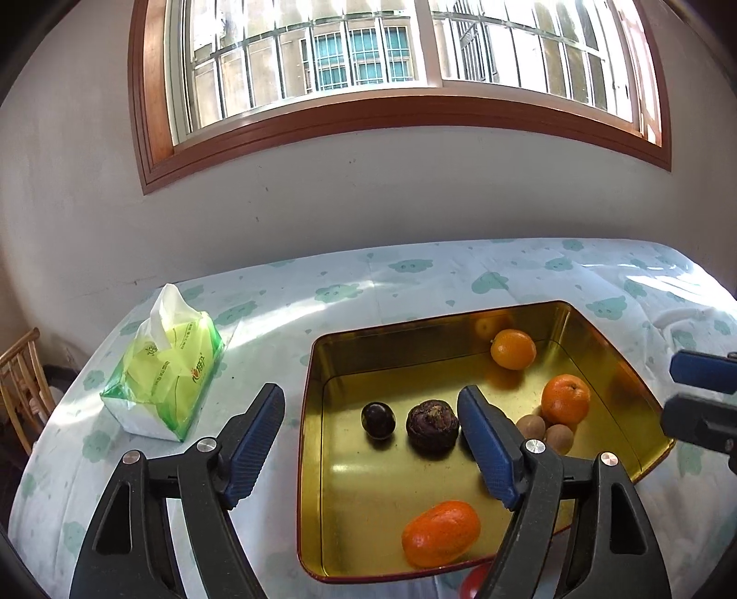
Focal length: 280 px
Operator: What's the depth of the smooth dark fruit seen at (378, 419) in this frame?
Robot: ~184 millimeters
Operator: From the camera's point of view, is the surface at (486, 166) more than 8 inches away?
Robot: Yes
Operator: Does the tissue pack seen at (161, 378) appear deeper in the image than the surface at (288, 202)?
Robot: No
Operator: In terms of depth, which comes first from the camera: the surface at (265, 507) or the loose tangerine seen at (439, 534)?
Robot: The loose tangerine seen at (439, 534)
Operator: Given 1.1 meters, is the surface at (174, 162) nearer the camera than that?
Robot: Yes
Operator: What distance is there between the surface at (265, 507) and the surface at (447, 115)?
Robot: ~639 millimeters
